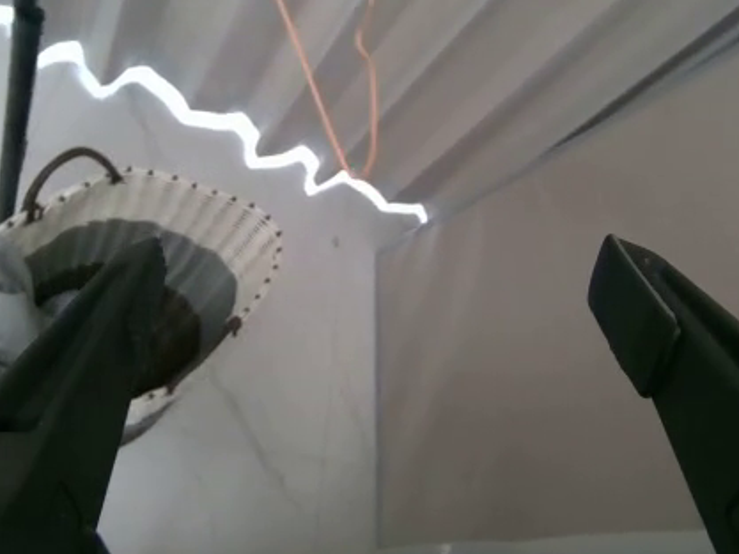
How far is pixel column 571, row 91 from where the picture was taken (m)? ~1.332 m
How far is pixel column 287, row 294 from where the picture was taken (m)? ~1.467 m
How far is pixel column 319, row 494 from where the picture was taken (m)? ~1.305 m
